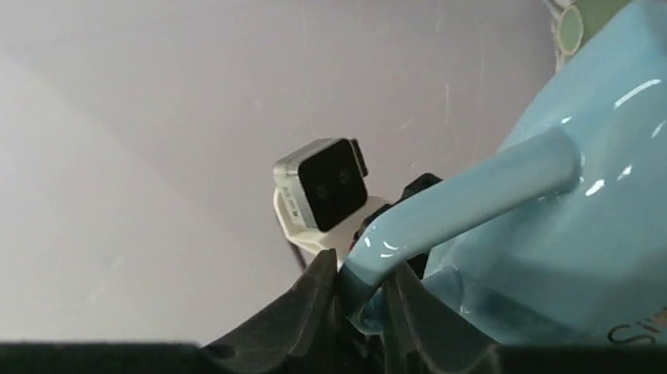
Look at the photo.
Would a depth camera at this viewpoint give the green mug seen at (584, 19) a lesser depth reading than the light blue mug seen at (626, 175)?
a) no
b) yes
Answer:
a
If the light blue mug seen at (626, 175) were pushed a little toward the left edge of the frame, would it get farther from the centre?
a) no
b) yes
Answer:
a
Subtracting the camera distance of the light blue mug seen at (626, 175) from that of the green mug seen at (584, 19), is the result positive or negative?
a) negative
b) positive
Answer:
b
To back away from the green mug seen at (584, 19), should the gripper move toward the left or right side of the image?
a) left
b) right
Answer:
a
